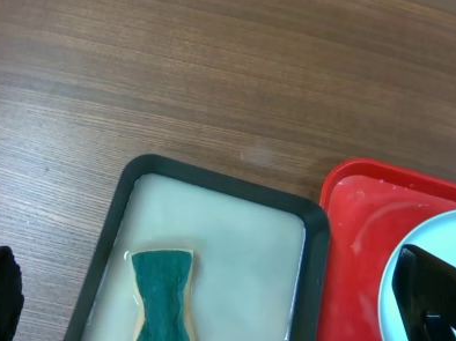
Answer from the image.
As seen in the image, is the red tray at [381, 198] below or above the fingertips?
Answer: above
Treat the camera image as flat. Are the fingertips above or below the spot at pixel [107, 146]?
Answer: below
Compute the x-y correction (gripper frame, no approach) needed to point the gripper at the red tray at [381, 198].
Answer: 176 mm right; 153 mm down
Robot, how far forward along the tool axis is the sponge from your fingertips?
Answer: 157 mm
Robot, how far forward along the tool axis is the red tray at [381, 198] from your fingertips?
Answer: 241 mm
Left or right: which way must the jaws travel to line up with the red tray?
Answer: right
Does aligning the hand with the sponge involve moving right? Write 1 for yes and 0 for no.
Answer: 0
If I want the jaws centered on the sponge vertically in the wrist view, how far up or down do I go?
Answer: 160 mm down
